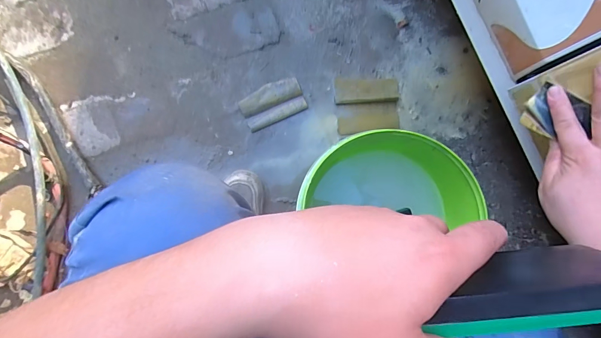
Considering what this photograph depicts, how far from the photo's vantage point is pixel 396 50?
0.760m

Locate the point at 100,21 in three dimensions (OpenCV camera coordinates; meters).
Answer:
(-0.429, -0.317, 0.728)

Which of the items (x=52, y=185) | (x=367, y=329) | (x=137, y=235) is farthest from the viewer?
(x=52, y=185)

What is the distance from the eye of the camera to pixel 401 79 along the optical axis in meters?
0.759

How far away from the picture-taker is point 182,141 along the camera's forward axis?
2.404 feet

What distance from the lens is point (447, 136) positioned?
763mm

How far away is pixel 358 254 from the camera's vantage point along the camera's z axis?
0.165 meters

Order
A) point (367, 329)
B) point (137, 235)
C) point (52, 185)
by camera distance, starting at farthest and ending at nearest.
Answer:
point (52, 185), point (137, 235), point (367, 329)

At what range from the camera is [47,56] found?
720mm

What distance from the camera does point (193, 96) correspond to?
730mm

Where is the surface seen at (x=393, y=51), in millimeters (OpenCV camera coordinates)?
(208, -264, 761)

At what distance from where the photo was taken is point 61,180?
696 millimetres

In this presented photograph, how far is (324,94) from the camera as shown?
749mm

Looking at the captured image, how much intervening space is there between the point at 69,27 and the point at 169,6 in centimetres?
21.9

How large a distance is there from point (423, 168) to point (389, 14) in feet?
1.312

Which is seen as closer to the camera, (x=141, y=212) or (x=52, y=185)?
(x=141, y=212)

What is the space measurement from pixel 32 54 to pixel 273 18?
509 millimetres

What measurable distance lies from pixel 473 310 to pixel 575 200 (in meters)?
0.238

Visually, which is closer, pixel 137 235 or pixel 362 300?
pixel 362 300

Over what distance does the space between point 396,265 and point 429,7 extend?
0.768 m

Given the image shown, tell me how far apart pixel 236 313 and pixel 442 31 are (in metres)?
0.801

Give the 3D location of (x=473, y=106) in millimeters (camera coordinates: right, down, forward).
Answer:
(388, -140, 762)

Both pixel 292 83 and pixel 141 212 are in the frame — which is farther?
pixel 292 83
